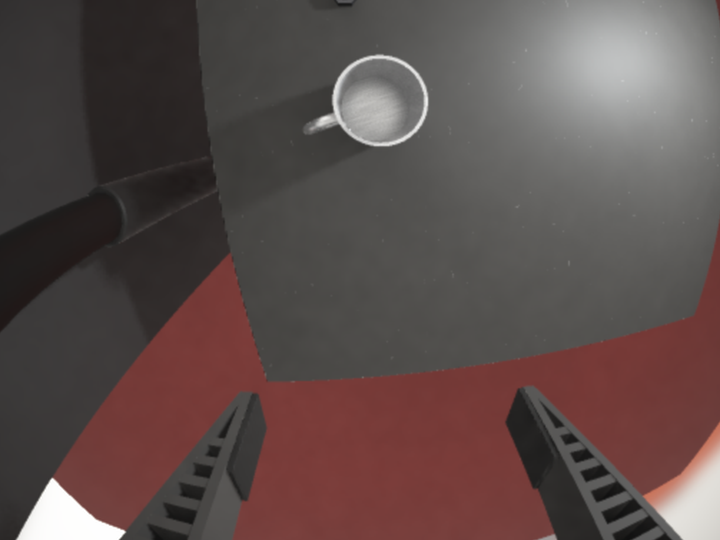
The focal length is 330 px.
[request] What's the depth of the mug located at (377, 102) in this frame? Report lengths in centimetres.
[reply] 33.9
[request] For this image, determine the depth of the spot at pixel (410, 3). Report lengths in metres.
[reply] 0.293
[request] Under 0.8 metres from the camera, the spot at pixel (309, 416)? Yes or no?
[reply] No.
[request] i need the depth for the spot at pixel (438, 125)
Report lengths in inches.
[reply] 13.9
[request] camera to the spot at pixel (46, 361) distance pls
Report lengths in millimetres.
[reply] 342
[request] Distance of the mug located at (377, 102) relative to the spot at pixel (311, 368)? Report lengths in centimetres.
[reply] 37.9
